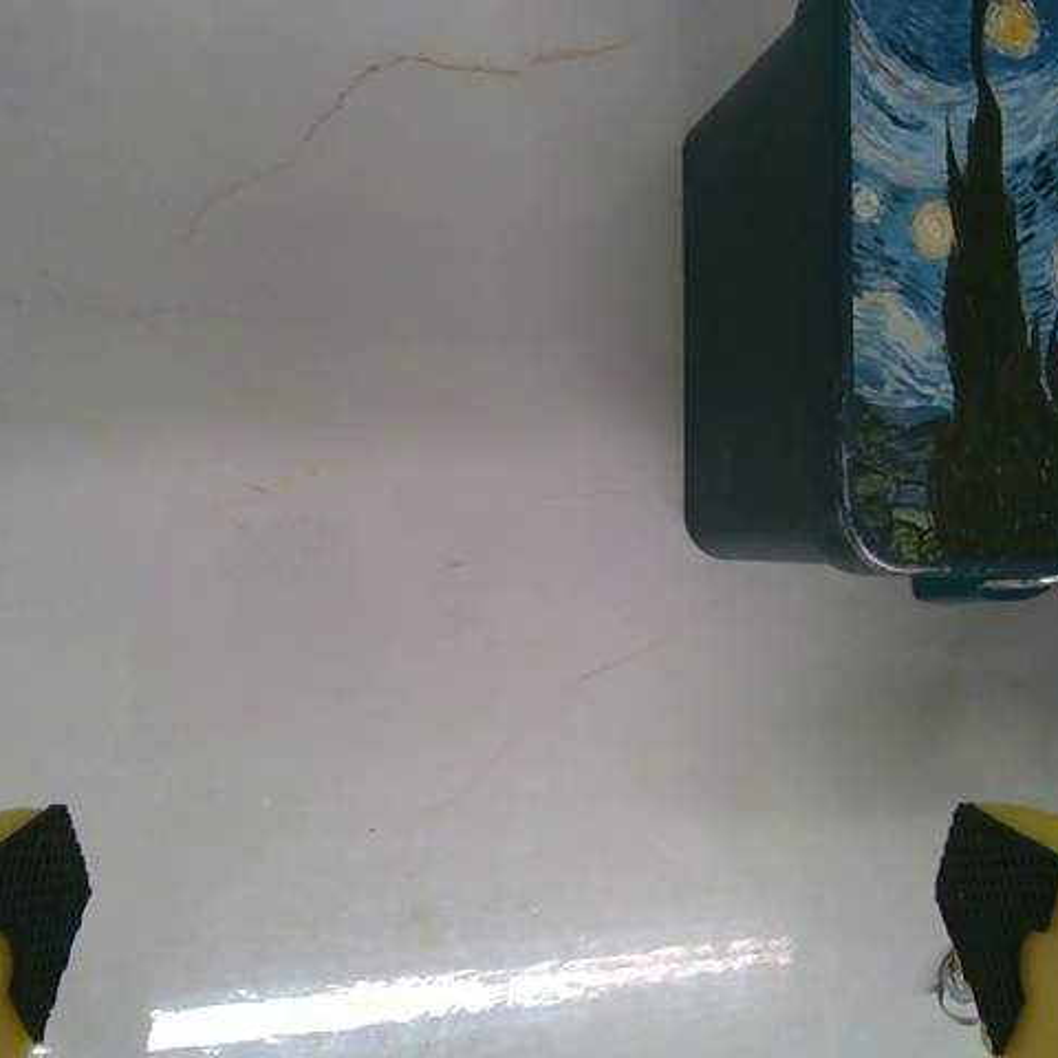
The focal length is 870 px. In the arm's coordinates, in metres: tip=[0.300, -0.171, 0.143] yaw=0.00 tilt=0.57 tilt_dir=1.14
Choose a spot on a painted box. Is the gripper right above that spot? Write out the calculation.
Painted box: at (931, 287)
Spot straight below the gripper: (372, 699)
Error right in the image ~ 0.101 m
Error up in the image ~ 0.086 m
Image right, in the arm's axes = (cos(yaw), sin(yaw)) = (cos(0.00), sin(0.00)) = (1.000, 0.000)
Image up, in the arm's axes = (-sin(yaw), cos(yaw)) = (0.000, 1.000)
Move = error right * image right + error up * image up = 0.101 * (1.000, 0.000) + 0.086 * (0.000, 1.000) = (0.101, 0.086) m
Target = tip + move = (0.300, -0.171) + (0.101, 0.086) = (0.401, -0.085) m
Length of the move = sqrt(0.101**2 + 0.086**2) = 0.133 m
Lined up (within 0.02 m)? 0.133 >= 0.02, so no
